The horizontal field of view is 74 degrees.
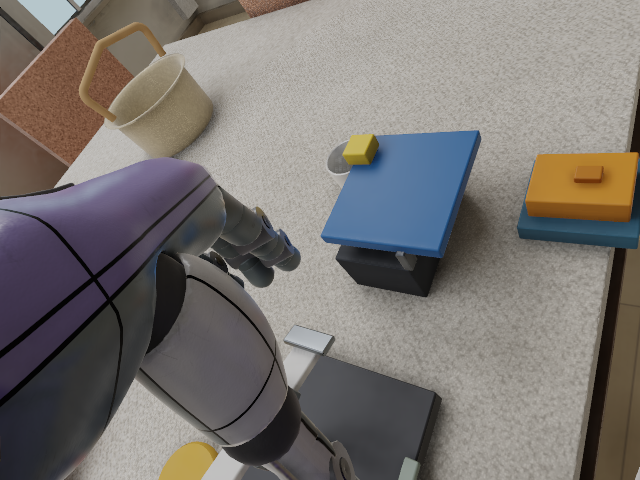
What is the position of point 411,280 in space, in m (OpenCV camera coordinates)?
(0.093, 0.041, 0.431)

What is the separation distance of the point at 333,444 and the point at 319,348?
227mm

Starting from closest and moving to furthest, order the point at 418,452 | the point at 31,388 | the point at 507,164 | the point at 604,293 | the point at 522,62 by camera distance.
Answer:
1. the point at 31,388
2. the point at 418,452
3. the point at 604,293
4. the point at 507,164
5. the point at 522,62

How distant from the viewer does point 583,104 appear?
1.622 ft

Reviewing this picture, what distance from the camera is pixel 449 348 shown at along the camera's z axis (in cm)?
41.7

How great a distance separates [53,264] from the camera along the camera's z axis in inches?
2.46

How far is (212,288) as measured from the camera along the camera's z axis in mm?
90

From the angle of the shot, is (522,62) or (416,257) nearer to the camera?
(416,257)

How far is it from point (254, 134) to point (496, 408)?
2.080ft

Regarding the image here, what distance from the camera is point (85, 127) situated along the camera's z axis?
1.705 metres

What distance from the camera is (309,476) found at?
0.118 meters

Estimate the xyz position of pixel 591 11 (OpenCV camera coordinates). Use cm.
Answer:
(36.4, -30.7, 56.7)

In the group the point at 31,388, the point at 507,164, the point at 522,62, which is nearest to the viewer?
the point at 31,388

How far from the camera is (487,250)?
0.454 m

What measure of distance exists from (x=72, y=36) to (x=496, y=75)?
168.8 cm

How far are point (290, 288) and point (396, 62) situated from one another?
0.434 metres

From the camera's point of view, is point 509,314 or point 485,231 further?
point 485,231

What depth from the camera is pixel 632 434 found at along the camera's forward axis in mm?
880

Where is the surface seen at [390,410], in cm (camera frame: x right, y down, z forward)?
(6.5, 15.7, 39.0)

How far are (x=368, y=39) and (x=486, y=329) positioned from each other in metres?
0.615

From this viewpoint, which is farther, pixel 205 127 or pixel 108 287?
pixel 205 127

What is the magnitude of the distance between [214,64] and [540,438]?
3.550ft

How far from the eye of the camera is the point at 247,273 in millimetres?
215
